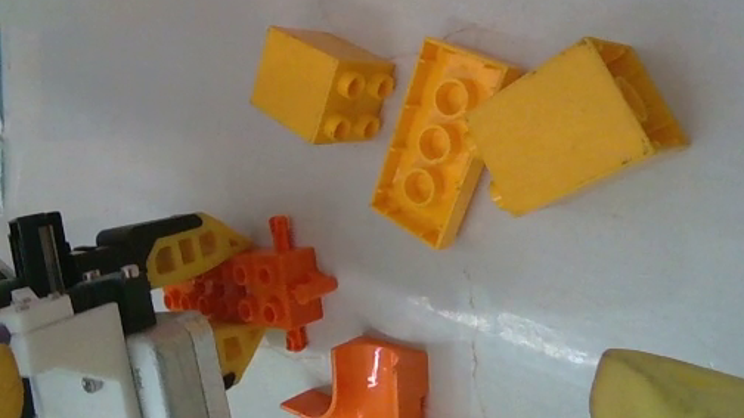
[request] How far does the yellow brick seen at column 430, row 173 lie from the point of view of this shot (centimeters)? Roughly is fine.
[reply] 19 centimeters.
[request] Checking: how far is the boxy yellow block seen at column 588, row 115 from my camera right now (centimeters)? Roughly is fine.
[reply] 14 centimeters.
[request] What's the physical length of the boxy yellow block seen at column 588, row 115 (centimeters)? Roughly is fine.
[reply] 5 centimeters.
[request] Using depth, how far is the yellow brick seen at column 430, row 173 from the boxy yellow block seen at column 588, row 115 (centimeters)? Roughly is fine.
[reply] 6 centimeters.
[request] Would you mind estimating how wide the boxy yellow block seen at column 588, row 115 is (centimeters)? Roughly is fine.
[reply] 3 centimeters.
